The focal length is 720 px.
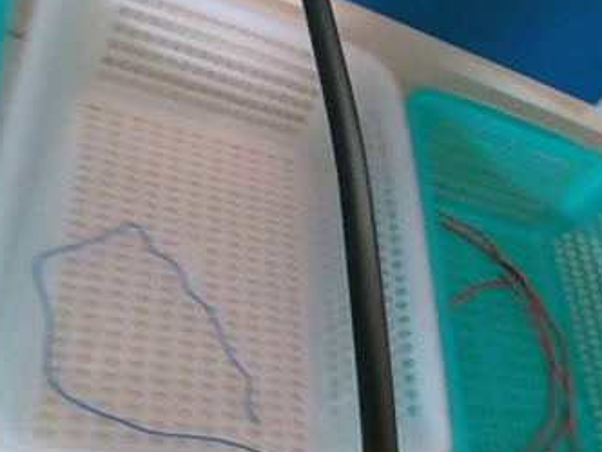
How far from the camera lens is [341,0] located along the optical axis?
56.5cm

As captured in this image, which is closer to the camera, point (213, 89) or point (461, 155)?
point (213, 89)

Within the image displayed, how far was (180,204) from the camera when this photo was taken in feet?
1.782

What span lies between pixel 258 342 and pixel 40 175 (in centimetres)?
18.3

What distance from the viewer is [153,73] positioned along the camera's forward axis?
1.845 ft

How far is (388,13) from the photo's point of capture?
1.885 ft

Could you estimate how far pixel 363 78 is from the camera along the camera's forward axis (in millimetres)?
574

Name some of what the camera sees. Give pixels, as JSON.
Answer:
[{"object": "thin blue wire", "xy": [131, 423]}, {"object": "black cable", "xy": [347, 173]}]

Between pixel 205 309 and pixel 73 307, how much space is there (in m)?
0.087

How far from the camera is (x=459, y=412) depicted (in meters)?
0.430

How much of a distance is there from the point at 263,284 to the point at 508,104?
0.300 m

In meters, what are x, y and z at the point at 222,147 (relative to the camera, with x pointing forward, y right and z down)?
(0.590, -0.062, -0.063)

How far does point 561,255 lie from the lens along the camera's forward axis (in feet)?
2.273

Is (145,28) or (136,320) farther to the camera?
(145,28)

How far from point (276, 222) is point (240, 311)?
0.089 meters

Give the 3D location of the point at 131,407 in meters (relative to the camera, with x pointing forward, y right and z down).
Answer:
(0.449, -0.103, 0.112)

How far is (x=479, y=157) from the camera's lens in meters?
0.636

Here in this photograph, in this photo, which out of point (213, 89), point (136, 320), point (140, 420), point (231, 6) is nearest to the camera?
point (140, 420)
